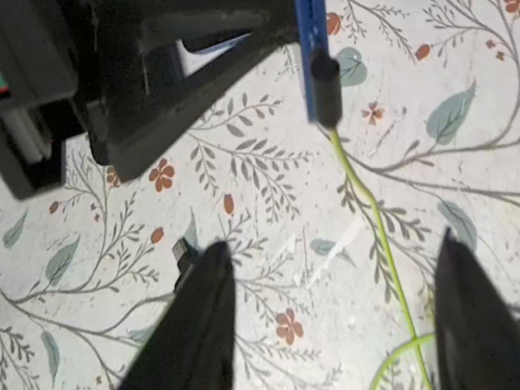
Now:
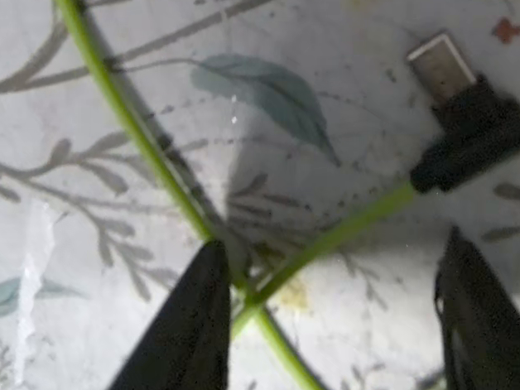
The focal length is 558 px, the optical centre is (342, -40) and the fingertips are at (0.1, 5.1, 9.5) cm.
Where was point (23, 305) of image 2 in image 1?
[330, 255]
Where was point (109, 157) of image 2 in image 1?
[394, 216]
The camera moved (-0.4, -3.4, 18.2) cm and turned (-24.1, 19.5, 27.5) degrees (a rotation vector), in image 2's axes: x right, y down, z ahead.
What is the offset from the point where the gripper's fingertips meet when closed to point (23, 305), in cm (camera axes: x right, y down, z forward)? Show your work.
Match in image 1: (330, 255)
Lens distortion: small
Without the rotation = (330, 255) rotated by (24.1, -19.5, -27.5) degrees = (225, 26)
Parallax in y = 26 - 305 = -279 px
Pixels from centre = 26 - (-40) = 66 px
Depth = (focal length × move down - pixels from centre × move ahead) / parallax = (558 × (-3.4) - 66 × 18.2) / (-279) = (-1897.2 - 1201.2) / (-279) = -3098.4 / (-279) = 11.1 cm
Right of the camera ≈ -6.3 cm
Down from the camera ≈ 6.4 cm
Offset = (right, down, depth) - fingertips = (-6.3, 6.4, 11.1) - (0.1, 5.1, 9.5) = (-6.4, 1.3, 1.6) cm
Between the fingers? no
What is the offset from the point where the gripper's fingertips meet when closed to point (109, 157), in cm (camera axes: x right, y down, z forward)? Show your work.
Match in image 1: (394, 216)
Lens distortion: small, but non-square pixels can throw off triangulation
Depth ≈ 9.7 cm
Right of the camera ≈ -4.0 cm
Down from the camera ≈ 3.2 cm
Offset = (right, down, depth) - fingertips = (-4.0, 3.2, 9.7) - (0.1, 5.1, 9.5) = (-4.1, -1.9, 0.2) cm
Between the fingers? maybe
